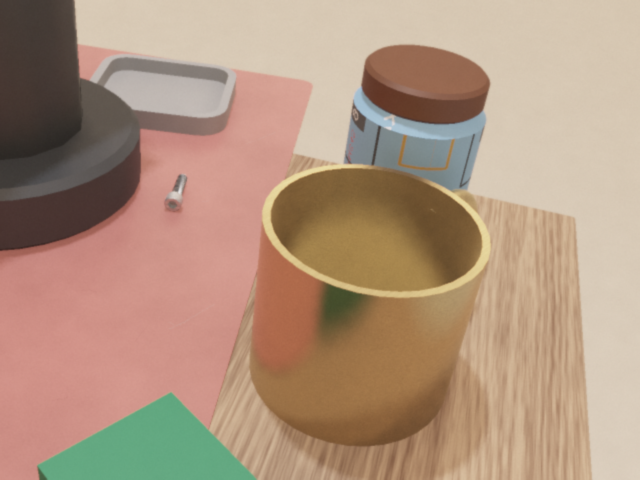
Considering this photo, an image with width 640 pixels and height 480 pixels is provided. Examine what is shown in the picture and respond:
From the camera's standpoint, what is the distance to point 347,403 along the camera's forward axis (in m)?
0.28

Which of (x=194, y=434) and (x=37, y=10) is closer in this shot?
(x=194, y=434)

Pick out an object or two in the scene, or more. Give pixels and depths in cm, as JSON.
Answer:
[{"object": "mug", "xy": [354, 335], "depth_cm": 26.4}]

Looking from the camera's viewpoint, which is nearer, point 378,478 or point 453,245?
point 378,478

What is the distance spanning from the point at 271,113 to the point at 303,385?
27.2cm

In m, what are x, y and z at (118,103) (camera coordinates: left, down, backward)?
(0.113, -0.077, -0.428)

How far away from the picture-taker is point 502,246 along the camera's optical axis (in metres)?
0.42

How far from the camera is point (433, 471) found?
29.2 centimetres

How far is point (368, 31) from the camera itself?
3221mm

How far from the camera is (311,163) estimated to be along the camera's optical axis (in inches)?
18.57

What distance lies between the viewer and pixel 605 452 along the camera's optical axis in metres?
1.49

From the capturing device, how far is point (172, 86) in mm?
526

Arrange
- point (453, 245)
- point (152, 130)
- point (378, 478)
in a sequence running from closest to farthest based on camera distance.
point (378, 478)
point (453, 245)
point (152, 130)

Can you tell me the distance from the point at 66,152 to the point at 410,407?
0.697ft

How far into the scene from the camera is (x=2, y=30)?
0.33 meters

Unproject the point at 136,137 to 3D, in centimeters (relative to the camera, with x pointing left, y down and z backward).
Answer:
(9.8, -5.5, -40.5)

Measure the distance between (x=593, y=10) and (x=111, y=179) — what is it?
3938 mm

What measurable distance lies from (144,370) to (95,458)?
0.335 ft
